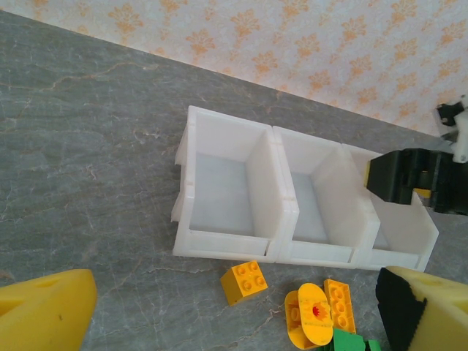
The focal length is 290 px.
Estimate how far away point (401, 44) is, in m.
0.61
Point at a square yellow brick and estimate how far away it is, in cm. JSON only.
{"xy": [243, 281], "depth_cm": 29.5}
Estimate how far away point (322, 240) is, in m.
0.42
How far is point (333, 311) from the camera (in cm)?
34.3
